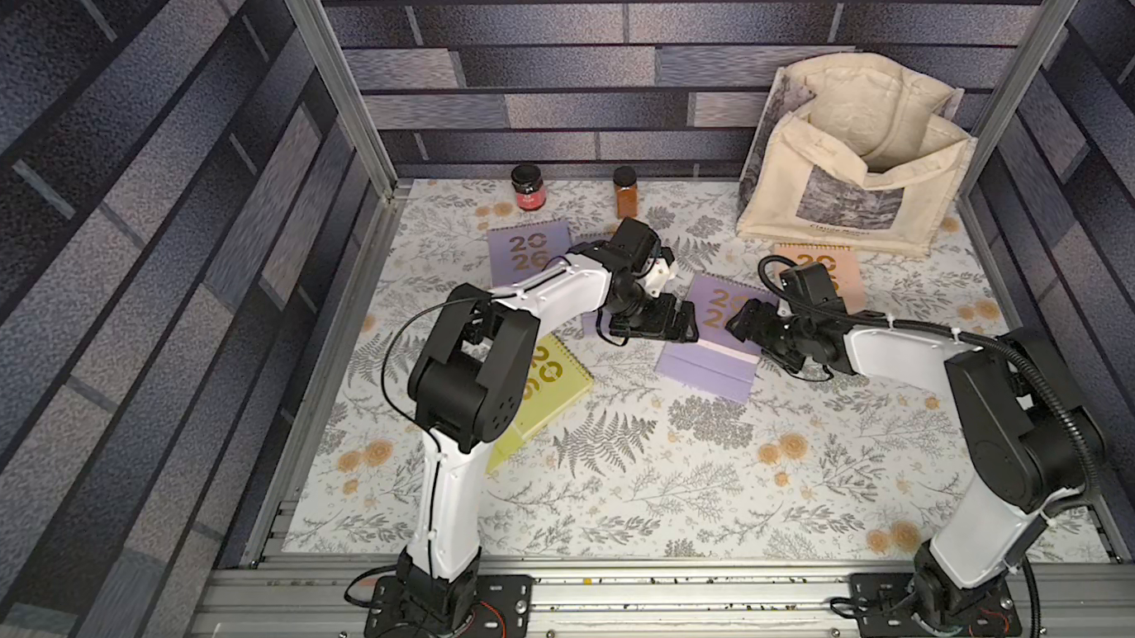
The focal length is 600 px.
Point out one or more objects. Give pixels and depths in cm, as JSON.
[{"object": "beige canvas tote bag", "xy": [869, 151], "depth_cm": 112.2}, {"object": "red-labelled dark jar", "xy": [529, 187], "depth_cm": 113.0}]
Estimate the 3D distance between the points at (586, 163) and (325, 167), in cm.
48.1
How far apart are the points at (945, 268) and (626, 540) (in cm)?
73.4
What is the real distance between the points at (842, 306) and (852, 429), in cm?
24.5
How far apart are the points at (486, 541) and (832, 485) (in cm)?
48.6
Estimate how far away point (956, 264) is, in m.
1.109
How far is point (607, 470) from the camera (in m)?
0.869
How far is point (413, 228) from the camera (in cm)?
116.1
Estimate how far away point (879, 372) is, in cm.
66.4
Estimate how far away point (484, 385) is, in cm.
54.4
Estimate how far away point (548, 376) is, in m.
0.946
